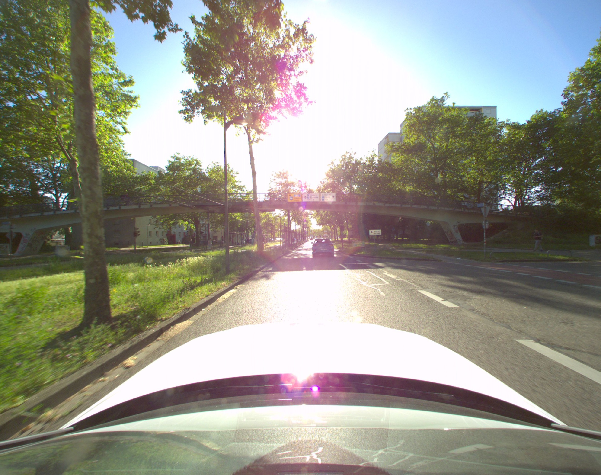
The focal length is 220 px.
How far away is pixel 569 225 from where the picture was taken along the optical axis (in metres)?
24.3

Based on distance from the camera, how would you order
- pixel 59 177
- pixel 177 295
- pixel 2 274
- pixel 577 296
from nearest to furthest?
pixel 177 295 → pixel 577 296 → pixel 2 274 → pixel 59 177

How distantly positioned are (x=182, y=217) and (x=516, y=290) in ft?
145

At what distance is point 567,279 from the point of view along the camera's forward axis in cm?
708

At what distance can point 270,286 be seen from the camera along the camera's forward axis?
23.0 feet

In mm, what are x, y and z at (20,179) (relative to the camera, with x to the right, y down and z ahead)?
(-33034, -6473, 26130)

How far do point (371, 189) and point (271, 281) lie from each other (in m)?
27.3

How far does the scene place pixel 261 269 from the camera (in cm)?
1079

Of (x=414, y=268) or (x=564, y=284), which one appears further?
(x=414, y=268)

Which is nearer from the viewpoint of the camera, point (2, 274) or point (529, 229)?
point (2, 274)

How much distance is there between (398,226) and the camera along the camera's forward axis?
47.9m

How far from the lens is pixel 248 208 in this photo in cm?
2759

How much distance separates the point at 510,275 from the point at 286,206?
72.2 feet

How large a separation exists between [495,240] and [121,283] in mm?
33053

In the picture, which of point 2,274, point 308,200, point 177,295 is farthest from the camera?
point 308,200

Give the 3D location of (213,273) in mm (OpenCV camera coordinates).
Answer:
(-3594, 1454, 8902)

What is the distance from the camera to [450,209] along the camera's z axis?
89.2ft

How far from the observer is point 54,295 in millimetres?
4308

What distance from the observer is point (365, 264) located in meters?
12.1

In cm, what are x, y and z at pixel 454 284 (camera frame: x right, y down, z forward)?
(445, 142, 671)

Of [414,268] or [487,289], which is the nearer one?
[487,289]

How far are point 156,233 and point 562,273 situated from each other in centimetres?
6557

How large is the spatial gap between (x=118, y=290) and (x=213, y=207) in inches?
822
